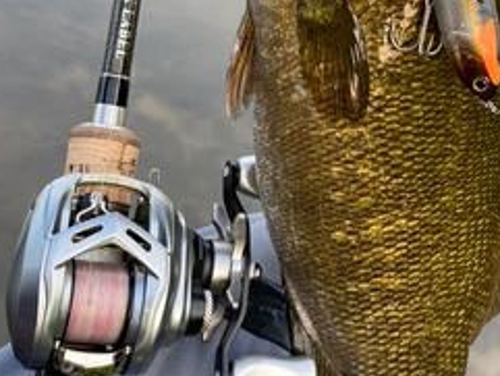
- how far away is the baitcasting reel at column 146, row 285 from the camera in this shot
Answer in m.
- The baitcasting reel at column 146, row 285 sits about 0.427 m away.
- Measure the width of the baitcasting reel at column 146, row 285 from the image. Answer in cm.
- About 12.0 cm across.
